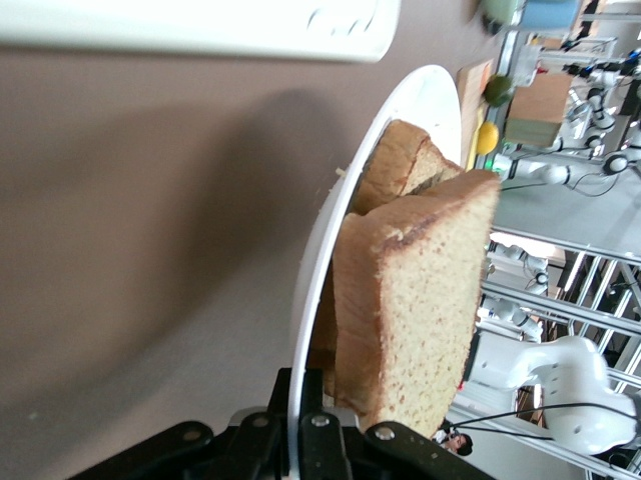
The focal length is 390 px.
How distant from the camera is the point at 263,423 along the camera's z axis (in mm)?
116

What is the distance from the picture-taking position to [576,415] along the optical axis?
2.350 ft

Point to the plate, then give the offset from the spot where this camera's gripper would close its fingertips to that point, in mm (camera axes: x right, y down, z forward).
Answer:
(421, 100), offset (61, -137, 35)

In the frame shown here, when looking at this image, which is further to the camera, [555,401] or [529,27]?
[529,27]

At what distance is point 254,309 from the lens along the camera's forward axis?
0.762ft

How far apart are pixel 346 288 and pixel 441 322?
0.225 ft

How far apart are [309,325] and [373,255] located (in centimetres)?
2.8

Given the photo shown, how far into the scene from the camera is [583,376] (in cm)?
73.3

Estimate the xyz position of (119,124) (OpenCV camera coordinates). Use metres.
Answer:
(-0.067, -0.040, 0.127)

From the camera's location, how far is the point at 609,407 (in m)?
0.71

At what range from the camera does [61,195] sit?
116 mm

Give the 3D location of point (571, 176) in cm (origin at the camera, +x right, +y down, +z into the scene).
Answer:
(148.3, -40.7, 230.4)

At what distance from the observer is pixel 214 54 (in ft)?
0.51

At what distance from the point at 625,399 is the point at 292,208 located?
2.696 ft

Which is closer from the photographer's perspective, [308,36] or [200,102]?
[200,102]

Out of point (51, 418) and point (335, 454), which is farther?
point (51, 418)

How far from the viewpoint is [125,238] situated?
14.0cm

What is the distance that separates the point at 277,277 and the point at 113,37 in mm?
161
